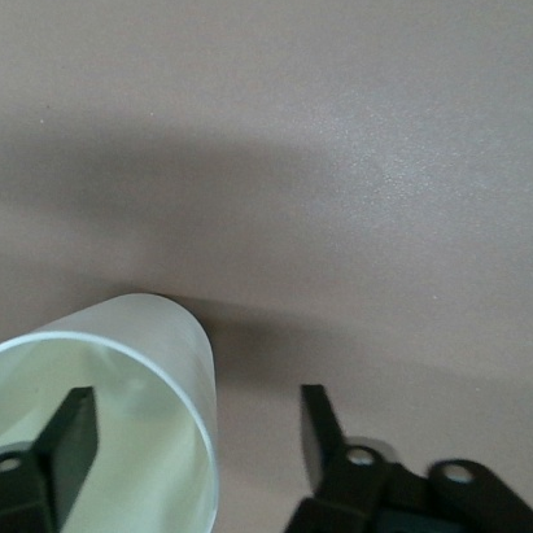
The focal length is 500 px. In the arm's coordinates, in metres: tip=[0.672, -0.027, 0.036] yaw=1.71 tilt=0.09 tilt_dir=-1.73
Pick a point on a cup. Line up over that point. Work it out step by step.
Cup: at (136, 348)
Spot straight below the gripper: (208, 368)
Offset right in the image ≈ -0.009 m
Offset up in the image ≈ 0.033 m
Image right, in the arm's axes = (cos(yaw), sin(yaw)) = (cos(1.71), sin(1.71)) = (-0.139, 0.990)
Image up, in the arm's axes = (-sin(yaw), cos(yaw)) = (-0.990, -0.139)
Move = offset right × image right + offset up × image up = -0.009 × (-0.139, 0.990) + 0.033 × (-0.990, -0.139) = (-0.031, -0.013) m
New position = tip + move = (0.672, -0.027) + (-0.031, -0.013) = (0.641, -0.040) m
Length of the move = √((-0.031)² + (-0.013)²) = 0.034 m
Already lined up (within 0.02 m)? 0.034 ≥ 0.02, so no
